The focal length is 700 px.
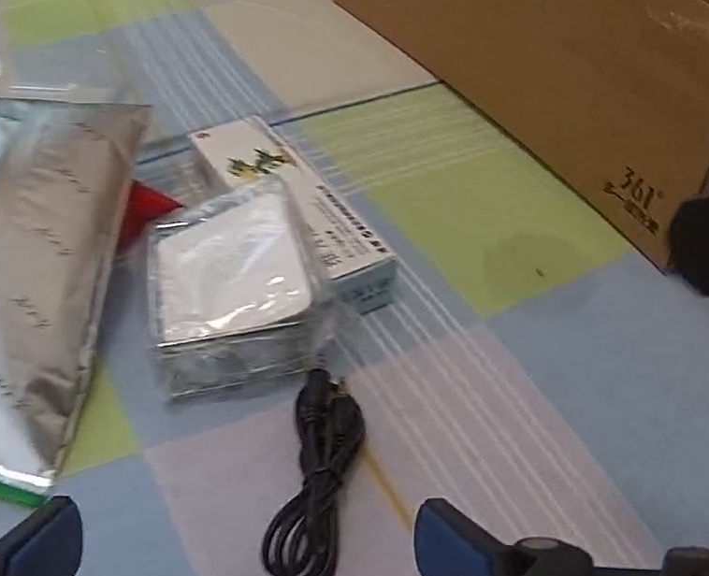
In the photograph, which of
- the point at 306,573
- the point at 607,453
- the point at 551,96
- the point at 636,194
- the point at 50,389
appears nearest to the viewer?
the point at 306,573

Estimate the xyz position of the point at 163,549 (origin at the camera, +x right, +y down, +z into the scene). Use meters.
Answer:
(-0.060, 0.084, 0.206)

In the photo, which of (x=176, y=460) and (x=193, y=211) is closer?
(x=176, y=460)

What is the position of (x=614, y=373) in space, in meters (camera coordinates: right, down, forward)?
(0.109, 0.033, 0.274)

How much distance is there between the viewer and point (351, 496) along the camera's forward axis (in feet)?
0.743

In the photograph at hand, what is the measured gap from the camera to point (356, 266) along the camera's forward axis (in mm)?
270

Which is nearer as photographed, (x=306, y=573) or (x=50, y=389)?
(x=306, y=573)

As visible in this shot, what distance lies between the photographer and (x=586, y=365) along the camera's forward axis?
276mm

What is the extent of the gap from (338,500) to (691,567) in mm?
153

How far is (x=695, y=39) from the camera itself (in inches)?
10.01

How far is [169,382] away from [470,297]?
0.133 meters

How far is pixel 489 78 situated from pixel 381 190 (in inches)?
4.15

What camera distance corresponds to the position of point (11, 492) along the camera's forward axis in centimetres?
21.0

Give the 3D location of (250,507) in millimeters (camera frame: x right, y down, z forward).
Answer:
(-33, 72, 221)

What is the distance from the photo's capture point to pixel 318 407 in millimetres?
235

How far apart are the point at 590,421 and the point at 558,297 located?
0.218 feet

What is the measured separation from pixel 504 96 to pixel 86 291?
25.4 centimetres

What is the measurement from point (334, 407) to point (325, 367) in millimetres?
29

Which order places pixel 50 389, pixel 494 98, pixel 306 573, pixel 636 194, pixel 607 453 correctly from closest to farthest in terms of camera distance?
pixel 306 573
pixel 50 389
pixel 607 453
pixel 636 194
pixel 494 98

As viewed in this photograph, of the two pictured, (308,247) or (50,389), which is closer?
(50,389)

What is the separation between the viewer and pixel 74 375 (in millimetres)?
234

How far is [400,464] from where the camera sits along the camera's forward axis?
0.778 ft

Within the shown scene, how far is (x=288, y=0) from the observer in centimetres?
51.1
